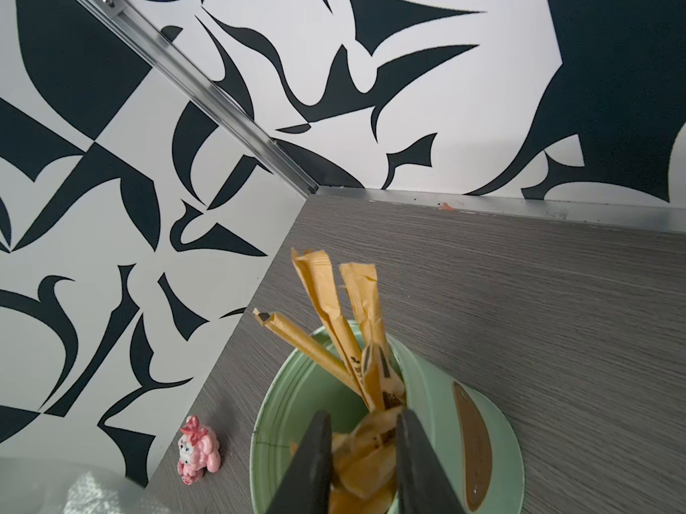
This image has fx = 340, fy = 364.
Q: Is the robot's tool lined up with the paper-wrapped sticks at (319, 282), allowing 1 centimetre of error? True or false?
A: False
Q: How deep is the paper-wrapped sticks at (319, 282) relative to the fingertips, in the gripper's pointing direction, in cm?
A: The axial distance from the jaws to the paper-wrapped sticks at (319, 282) is 6.1 centimetres.
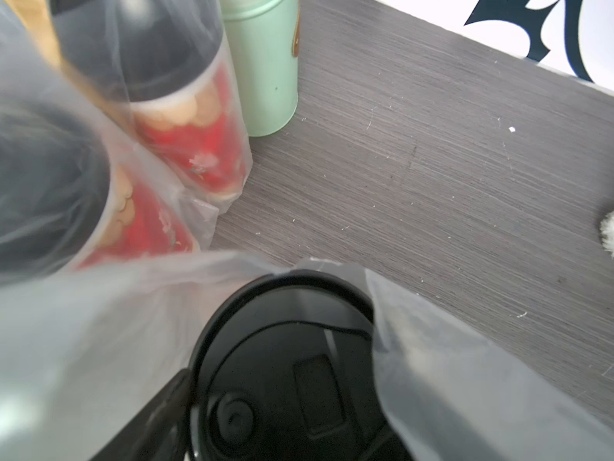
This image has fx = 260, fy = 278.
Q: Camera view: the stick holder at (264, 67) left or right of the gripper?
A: Measured against the claw, the stick holder at (264, 67) lies left.
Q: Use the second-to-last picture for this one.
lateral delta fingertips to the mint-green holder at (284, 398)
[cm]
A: Seen from the wrist camera, the mint-green holder at (284, 398) is offset from the fingertips by 5.4 centimetres to the left.
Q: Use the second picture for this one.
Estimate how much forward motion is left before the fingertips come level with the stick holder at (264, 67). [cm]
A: For the fingertips to be even with the stick holder at (264, 67), the arm must advance 20.4 centimetres.
